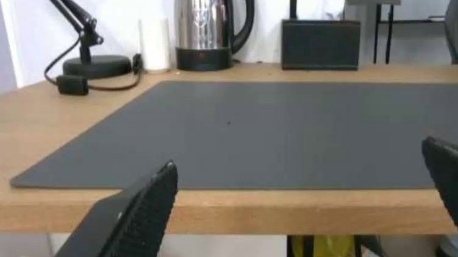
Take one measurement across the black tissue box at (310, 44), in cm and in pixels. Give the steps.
Real size ≈ 19.7 cm
Edges: (282, 44), (359, 45)
Size in pixels = √((359 - 282)² + (45 - 44)²) = 77 px
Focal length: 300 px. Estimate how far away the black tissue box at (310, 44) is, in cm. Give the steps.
Distance from the camera = focal length × real size / size in pixels = 300 × 19.7 / 77 = 76.8 cm
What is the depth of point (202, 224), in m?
0.237
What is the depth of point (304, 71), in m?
0.741
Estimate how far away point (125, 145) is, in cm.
32.8
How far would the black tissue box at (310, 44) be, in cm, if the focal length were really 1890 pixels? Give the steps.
Distance from the camera = focal length × real size / size in pixels = 1890 × 19.7 / 77 = 483.5 cm
